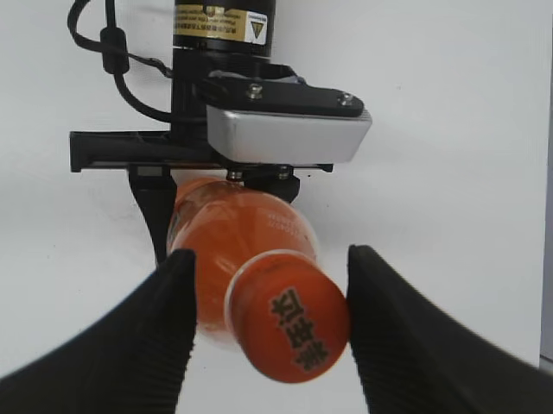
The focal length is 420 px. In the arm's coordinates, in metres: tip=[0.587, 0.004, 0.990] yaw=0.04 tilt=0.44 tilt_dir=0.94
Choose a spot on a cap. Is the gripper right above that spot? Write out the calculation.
Cap: pixel (295, 326)
Spot straight below the gripper: (275, 282)
Gap right in the image: about 0.000 m
Gap up in the image: about -0.007 m
Image right, in the arm's axes = (cos(yaw), sin(yaw)) = (cos(0.04), sin(0.04)) = (0.999, 0.040)
Image up, in the arm's axes = (-sin(yaw), cos(yaw)) = (-0.040, 0.999)
Move = gap right * image right + gap up * image up = 0.000 * (0.999, 0.040) + (-0.007) * (-0.040, 0.999) = (0.000, -0.007) m
Target = tip + move = (0.587, 0.004) + (0.000, -0.007) = (0.587, -0.003) m
Length of the move = sqrt(0.000^2 + (-0.007)^2) = 0.007 m
Lined up (within 0.02 m)? 0.007 < 0.02, so yes
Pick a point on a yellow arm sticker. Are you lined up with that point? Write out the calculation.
Yellow arm sticker: pixel (222, 19)
Spot straight below the gripper: (275, 282)
Gap right in the image: about 0.005 m (measured parallel to the ground, though from here the point appears left of the landing spot)
Gap up in the image: about 0.104 m
Image right, in the arm's axes = (cos(yaw), sin(yaw)) = (cos(0.04), sin(0.04)) = (0.999, 0.040)
Image up, in the arm's axes = (-sin(yaw), cos(yaw)) = (-0.040, 0.999)
Move = gap right * image right + gap up * image up = 0.005 * (0.999, 0.040) + 0.104 * (-0.040, 0.999) = (0.001, 0.104) m
Target = tip + move = (0.587, 0.004) + (0.001, 0.104) = (0.588, 0.108) m
Length of the move = sqrt(0.001^2 + 0.104^2) = 0.104 m
Lined up (within 0.02 m)? 0.104 >= 0.02, so no
